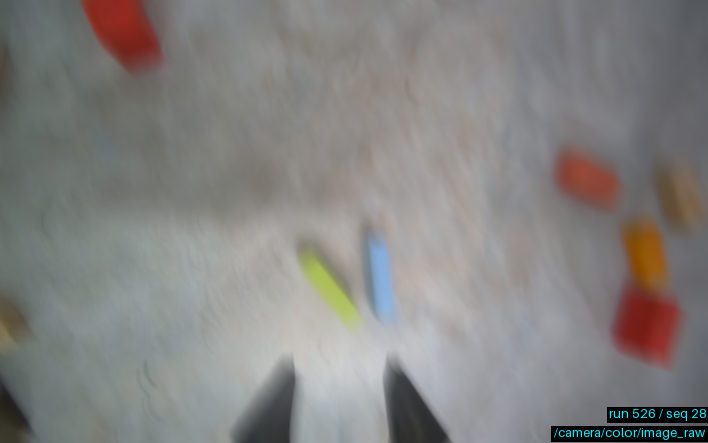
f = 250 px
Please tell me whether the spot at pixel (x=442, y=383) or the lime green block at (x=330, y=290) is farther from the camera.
Seen from the camera, of the spot at pixel (x=442, y=383) and the lime green block at (x=330, y=290) the further one is the spot at pixel (x=442, y=383).
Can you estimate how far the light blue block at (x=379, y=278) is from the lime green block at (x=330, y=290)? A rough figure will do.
In the real scene, the lime green block at (x=330, y=290) and the light blue block at (x=379, y=278) are separated by 41 mm, point to point.
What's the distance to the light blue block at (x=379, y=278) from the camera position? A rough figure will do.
The light blue block at (x=379, y=278) appears at a camera distance of 202 mm.
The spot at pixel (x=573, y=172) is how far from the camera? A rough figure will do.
The estimated depth of the spot at pixel (x=573, y=172) from the camera is 247 mm.
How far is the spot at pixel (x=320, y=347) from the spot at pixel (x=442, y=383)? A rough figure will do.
From the spot at pixel (x=320, y=347) to the spot at pixel (x=442, y=383) it is 129 mm.
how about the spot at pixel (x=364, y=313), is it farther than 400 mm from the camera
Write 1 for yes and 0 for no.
0
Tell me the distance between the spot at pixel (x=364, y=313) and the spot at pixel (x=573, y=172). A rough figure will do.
A string stretched from the spot at pixel (x=364, y=313) to the spot at pixel (x=573, y=172) would measure 247 mm.
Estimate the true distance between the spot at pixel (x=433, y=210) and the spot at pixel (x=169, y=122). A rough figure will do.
distance from the spot at pixel (x=433, y=210) to the spot at pixel (x=169, y=122) is roughly 240 mm
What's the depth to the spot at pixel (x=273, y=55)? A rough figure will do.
Relative to the camera, the spot at pixel (x=273, y=55) sits at a depth of 212 mm.
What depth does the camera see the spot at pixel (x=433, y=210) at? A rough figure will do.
The camera sees the spot at pixel (x=433, y=210) at a depth of 240 mm.
